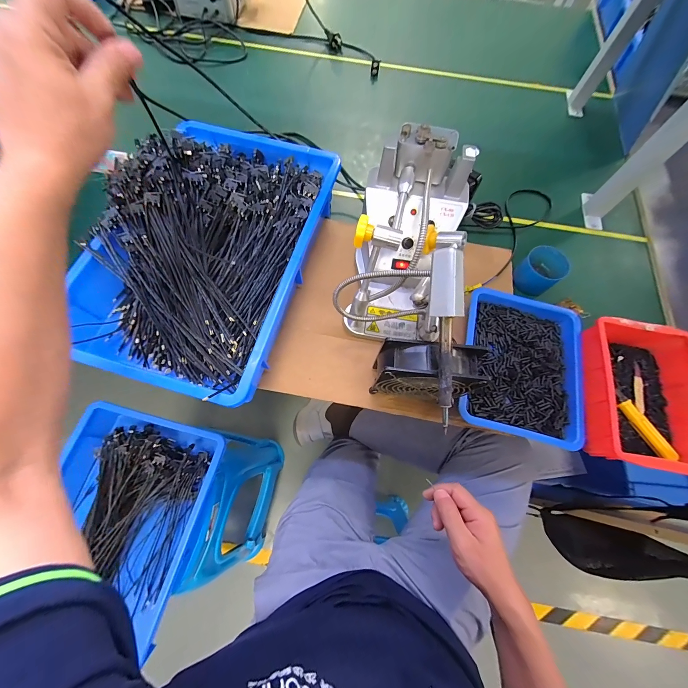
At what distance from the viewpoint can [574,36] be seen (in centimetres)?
90.9

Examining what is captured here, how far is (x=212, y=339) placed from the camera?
41.4 cm

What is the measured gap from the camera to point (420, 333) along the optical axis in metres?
0.439

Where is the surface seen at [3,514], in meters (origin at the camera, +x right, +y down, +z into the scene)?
(-0.215, 0.108, 0.184)

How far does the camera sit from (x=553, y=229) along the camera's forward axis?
560 mm

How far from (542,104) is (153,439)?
1.175m

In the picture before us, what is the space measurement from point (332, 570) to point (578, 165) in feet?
3.238

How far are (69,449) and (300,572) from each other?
510 millimetres

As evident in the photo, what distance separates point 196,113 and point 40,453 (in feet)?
2.572

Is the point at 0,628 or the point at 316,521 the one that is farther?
the point at 316,521

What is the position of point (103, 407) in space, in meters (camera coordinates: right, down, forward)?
(-0.501, 0.132, 0.606)

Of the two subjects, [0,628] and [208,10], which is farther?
[208,10]

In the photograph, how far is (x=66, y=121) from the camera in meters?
0.211

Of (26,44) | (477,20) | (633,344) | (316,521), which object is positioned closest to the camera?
(26,44)

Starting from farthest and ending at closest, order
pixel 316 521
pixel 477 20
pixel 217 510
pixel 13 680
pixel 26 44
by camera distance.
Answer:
pixel 477 20
pixel 217 510
pixel 316 521
pixel 26 44
pixel 13 680

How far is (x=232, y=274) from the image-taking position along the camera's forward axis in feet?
1.461

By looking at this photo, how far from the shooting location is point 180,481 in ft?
1.918

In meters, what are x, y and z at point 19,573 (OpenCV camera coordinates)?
(-0.181, 0.128, 0.162)

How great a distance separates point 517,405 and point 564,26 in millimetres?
1292

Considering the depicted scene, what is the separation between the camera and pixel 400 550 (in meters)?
0.502

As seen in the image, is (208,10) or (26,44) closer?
(26,44)

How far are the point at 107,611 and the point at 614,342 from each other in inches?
25.20

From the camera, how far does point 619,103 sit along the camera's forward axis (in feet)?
2.124
